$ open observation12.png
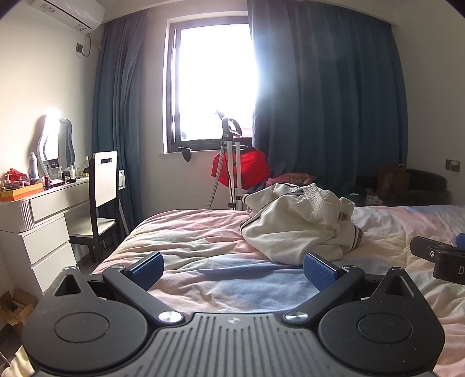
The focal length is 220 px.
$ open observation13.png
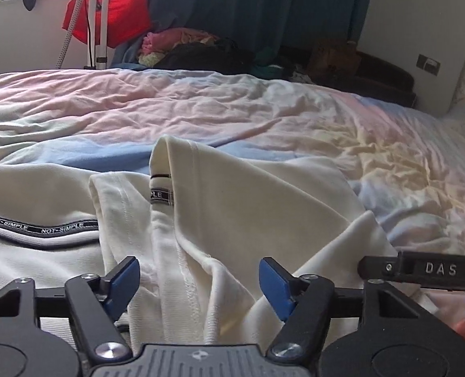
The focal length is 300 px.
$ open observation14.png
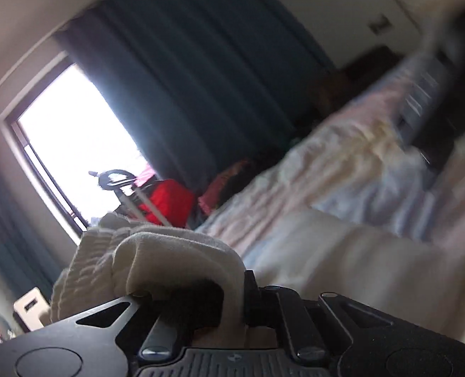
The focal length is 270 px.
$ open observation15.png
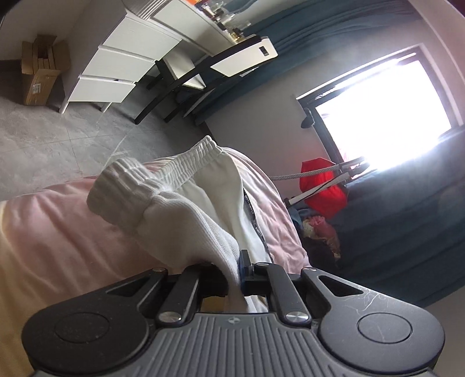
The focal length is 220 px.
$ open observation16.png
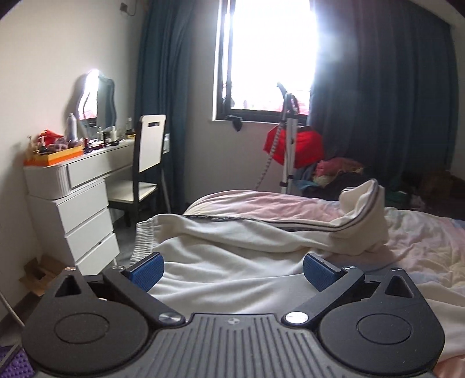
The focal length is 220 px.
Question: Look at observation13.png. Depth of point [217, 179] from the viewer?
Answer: Seen from the camera, point [217, 179] lies at a depth of 0.26 m.

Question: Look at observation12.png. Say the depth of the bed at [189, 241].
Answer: The bed at [189, 241] has a depth from the camera of 0.61 m.

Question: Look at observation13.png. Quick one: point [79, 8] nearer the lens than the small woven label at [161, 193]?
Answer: No

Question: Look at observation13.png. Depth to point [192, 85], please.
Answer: Point [192, 85] appears at a camera distance of 0.67 m.

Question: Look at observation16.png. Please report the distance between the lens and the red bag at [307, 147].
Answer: The red bag at [307, 147] is at a depth of 1.39 m.

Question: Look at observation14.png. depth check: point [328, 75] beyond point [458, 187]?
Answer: Yes

